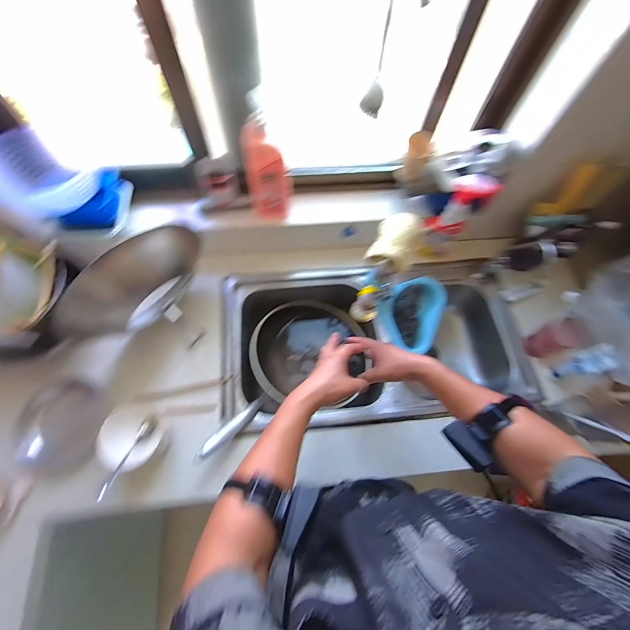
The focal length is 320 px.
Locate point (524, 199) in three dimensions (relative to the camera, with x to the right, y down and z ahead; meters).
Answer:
(0.543, -0.299, 0.821)

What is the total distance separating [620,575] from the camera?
255 mm

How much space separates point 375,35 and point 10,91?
2.335ft

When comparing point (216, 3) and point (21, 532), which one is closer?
point (216, 3)

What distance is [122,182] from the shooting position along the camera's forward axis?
73.0 cm

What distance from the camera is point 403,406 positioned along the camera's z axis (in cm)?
75.0

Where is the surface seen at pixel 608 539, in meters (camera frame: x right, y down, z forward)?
(0.245, 0.187, 0.263)

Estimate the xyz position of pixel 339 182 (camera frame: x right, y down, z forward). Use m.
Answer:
(0.062, -0.336, 0.802)

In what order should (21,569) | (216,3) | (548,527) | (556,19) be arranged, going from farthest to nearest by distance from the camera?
(21,569) > (556,19) > (216,3) > (548,527)

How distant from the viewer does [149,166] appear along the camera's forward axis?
0.715m

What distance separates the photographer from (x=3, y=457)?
2.333 feet

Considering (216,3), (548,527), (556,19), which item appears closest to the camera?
(548,527)

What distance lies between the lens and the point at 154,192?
75.1cm

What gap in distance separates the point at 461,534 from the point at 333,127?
0.737 metres

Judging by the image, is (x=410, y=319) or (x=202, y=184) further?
(x=410, y=319)

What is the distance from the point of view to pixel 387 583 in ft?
0.913

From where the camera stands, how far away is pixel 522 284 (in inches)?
36.43

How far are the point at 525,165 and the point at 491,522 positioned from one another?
765mm

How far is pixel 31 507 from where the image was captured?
2.408ft

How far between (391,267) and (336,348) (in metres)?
0.176

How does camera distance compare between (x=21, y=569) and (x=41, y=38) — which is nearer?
(x=41, y=38)

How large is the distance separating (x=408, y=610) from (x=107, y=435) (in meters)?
0.587

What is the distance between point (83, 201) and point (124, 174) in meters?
0.109
